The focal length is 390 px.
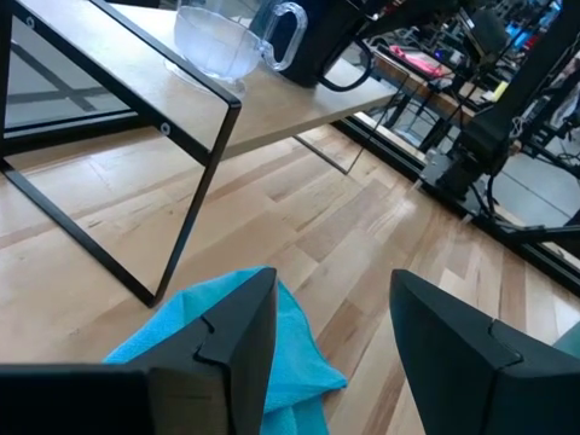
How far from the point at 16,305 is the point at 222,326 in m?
0.267

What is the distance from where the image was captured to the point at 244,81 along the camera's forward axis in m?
0.342

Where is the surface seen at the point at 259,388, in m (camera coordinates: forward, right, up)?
(0.081, -0.006, -0.036)

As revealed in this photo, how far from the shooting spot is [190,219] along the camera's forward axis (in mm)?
263

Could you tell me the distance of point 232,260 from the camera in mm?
387

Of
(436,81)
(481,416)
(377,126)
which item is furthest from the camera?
(436,81)

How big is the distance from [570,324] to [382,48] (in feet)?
5.499

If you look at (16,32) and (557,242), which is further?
(557,242)

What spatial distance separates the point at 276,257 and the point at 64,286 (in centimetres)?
19.5

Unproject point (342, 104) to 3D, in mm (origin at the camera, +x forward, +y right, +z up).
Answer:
(412, 56, 119)

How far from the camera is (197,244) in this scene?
1.253ft

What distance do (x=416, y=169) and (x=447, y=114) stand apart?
1161mm

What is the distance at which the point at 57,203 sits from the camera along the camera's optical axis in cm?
34.8

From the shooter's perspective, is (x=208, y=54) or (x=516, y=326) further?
(x=516, y=326)

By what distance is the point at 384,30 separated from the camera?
1.167ft

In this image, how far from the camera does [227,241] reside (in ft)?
1.323

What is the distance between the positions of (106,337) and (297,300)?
17.3 centimetres

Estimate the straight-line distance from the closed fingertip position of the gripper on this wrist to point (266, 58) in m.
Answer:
0.236

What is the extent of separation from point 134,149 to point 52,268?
0.191 metres

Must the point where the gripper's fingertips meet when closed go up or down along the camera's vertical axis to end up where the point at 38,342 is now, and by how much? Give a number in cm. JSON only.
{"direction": "down", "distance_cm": 6.1}

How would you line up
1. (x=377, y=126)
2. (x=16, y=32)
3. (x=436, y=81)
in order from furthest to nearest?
1. (x=436, y=81)
2. (x=377, y=126)
3. (x=16, y=32)

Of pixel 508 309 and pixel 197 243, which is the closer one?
pixel 197 243

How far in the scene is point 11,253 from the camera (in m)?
0.296

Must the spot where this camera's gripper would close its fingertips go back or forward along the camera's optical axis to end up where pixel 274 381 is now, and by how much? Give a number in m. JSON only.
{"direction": "forward", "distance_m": 0.172}

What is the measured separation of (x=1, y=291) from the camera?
27.3 centimetres

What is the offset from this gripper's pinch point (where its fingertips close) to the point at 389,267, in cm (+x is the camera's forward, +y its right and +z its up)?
(38.3, 11.3, -4.4)

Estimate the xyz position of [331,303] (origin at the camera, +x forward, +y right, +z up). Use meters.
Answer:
(0.400, 0.043, -0.089)
